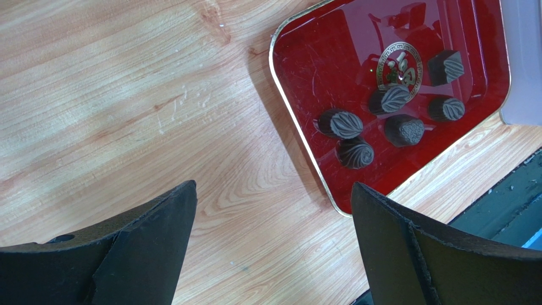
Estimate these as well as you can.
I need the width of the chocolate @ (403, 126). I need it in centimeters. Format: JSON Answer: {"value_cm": 3.4}
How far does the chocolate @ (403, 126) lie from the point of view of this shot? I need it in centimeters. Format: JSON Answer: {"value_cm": 24.2}
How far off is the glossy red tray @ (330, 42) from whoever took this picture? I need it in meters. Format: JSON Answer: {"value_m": 0.216}
